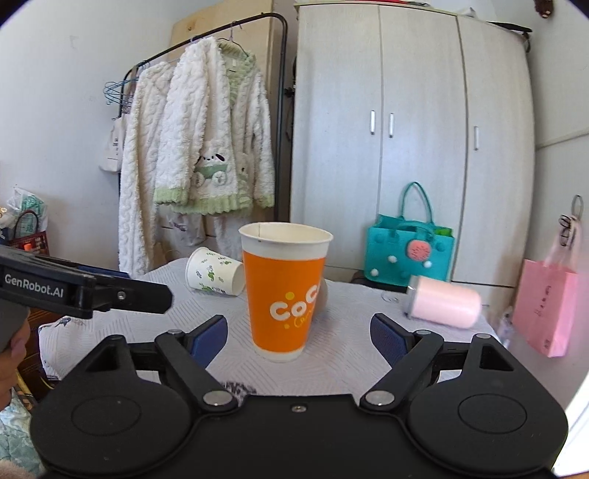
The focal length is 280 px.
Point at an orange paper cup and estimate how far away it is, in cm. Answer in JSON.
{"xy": [283, 255], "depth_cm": 23.1}
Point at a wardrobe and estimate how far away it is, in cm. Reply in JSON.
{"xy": [405, 94], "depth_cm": 86.6}
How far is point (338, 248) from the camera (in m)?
1.10
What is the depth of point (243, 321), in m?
0.35
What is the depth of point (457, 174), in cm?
89.7
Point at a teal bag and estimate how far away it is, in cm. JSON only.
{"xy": [401, 248], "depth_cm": 83.9}
